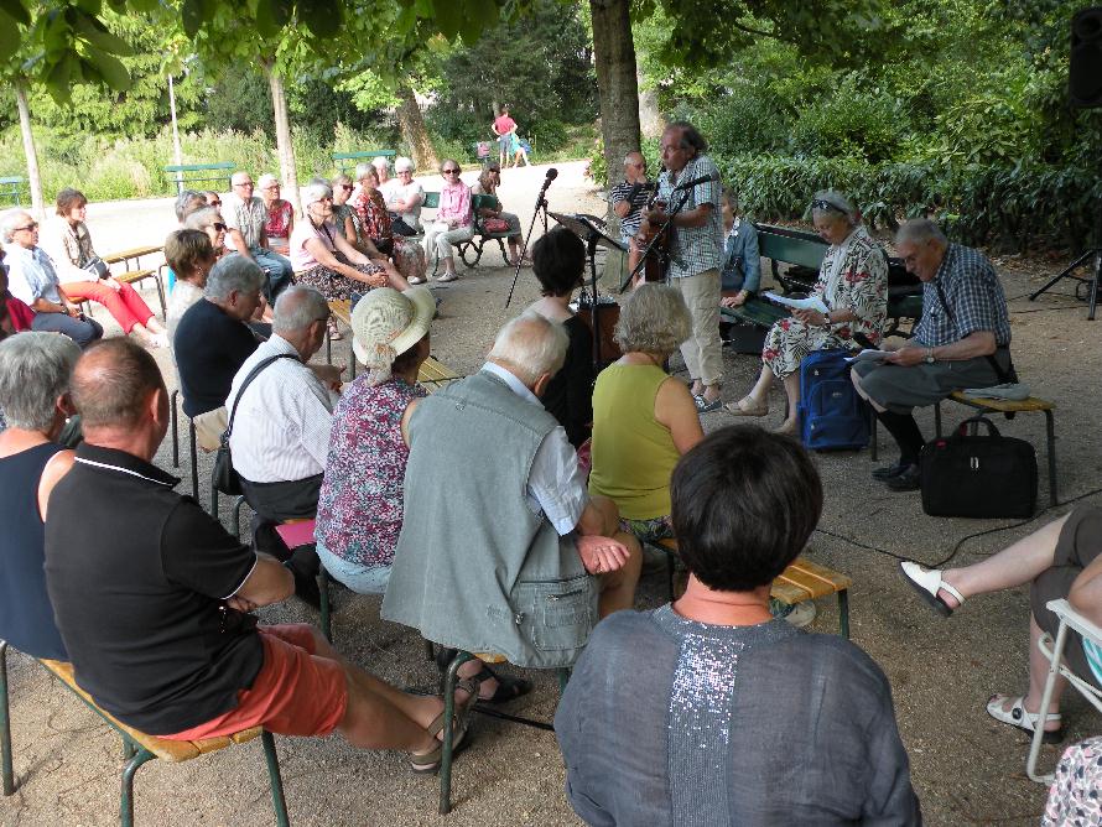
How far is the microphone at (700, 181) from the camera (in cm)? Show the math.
Edge pixels: (674, 188), (719, 175)
Physical size across the view ~ 28.0 cm
Size in pixels = sqrt((719 - 674)**2 + (188 - 175)**2) = 47 px
Focal length ~ 1060 px
Depth = focal length * physical size / size in pixels = 1060 * 28.0 / 47 = 631.5 cm
